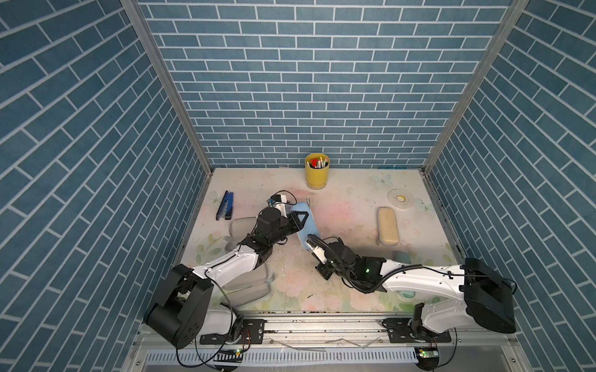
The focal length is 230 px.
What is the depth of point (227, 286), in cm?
84.0
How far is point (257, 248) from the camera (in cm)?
63.1
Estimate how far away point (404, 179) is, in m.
1.219
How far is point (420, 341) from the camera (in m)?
0.726
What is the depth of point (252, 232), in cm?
70.5
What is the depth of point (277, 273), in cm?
88.0
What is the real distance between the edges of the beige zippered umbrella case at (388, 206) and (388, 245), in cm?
19.1
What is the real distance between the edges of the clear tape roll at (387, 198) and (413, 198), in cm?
12.3
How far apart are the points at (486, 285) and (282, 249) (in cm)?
67.6
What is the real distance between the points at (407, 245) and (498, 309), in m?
0.533
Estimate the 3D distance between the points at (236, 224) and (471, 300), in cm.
83.2
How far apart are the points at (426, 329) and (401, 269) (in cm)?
25.4
